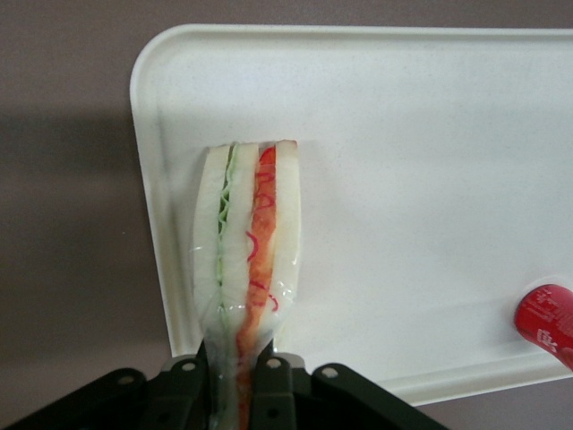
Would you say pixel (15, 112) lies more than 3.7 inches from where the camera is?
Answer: yep
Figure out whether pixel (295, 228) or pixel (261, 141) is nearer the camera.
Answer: pixel (295, 228)
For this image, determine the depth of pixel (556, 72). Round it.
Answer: roughly 9 inches
